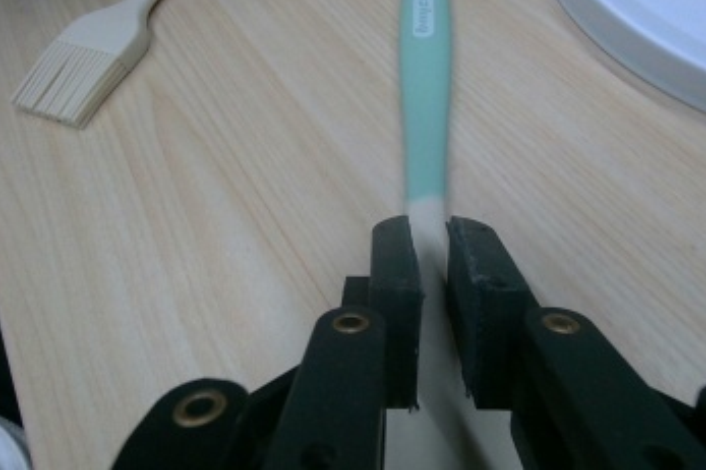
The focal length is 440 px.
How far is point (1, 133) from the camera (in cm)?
15.7
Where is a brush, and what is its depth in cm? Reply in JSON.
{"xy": [90, 57], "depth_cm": 16.0}
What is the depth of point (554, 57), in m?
0.146
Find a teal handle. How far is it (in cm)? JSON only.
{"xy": [424, 5], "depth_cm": 15.3}
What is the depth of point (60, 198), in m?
0.142
